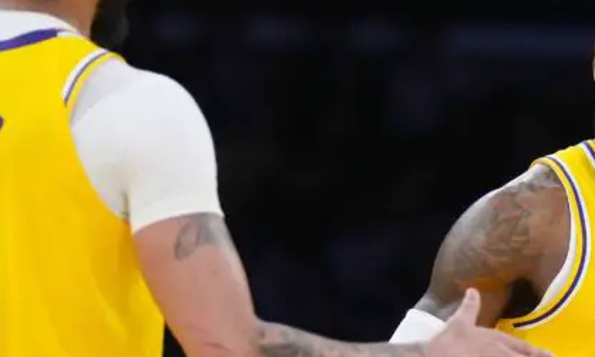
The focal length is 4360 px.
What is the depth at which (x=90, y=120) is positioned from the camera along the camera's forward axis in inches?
294

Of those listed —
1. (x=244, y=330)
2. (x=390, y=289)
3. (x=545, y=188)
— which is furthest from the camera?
(x=390, y=289)

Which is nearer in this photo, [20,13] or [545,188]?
[20,13]

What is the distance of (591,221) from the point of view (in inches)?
410

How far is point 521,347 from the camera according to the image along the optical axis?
7884 millimetres

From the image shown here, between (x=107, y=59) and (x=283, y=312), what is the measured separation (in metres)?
19.0

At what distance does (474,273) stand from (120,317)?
2.77m

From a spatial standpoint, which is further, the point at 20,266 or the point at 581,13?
the point at 581,13

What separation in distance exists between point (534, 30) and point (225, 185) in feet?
12.8

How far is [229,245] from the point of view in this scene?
7459mm

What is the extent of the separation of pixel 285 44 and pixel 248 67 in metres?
0.60

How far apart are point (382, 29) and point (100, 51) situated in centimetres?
2336

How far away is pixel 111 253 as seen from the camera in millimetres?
7525

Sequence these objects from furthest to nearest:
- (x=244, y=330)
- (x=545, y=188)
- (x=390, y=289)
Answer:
(x=390, y=289)
(x=545, y=188)
(x=244, y=330)

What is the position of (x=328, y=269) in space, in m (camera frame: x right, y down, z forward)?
(0.19, 0.57, 27.20)

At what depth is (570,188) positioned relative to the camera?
10.5 meters

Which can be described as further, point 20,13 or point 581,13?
point 581,13

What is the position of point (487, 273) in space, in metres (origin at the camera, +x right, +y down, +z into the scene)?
(0.45, 0.22, 10.24)

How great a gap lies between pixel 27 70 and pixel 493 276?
2813 millimetres

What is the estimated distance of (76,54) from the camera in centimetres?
767

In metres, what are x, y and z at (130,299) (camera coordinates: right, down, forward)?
(-0.29, 0.21, 7.63)

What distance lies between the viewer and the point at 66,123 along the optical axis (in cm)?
748

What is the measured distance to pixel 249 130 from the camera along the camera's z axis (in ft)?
96.3
